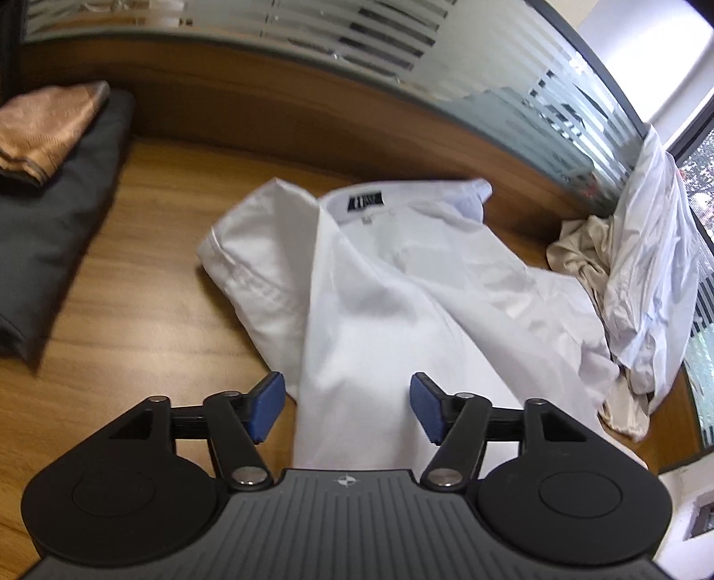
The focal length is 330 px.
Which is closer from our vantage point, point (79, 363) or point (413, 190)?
point (79, 363)

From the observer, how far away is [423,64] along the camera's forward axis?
32.4 cm

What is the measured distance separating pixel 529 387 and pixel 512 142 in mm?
373

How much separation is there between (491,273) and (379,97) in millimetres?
252

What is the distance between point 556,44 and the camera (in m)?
0.291

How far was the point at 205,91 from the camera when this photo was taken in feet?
0.967

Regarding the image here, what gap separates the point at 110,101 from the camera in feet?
0.784

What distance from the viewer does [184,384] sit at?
215 mm

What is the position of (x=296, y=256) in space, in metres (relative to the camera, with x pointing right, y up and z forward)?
(-0.043, 0.025, 0.218)

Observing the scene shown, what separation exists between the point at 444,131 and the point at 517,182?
18.7 cm

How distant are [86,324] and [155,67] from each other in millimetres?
276

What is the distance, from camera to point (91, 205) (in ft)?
0.706

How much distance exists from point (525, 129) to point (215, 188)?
0.442 metres

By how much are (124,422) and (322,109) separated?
379 millimetres

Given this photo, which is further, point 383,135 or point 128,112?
point 383,135

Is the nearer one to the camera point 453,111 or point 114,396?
point 114,396

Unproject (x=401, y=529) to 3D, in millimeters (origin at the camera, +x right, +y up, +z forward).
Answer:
(7, -39, 44)

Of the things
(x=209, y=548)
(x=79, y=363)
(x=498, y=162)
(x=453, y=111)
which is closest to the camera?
(x=209, y=548)

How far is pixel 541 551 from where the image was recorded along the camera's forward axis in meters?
0.035

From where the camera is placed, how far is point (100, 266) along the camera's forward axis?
222mm

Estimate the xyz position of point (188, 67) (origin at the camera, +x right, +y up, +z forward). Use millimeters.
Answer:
(-185, 244, 265)

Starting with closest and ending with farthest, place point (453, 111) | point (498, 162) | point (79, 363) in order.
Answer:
1. point (79, 363)
2. point (453, 111)
3. point (498, 162)

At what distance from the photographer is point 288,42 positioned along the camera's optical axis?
275 mm
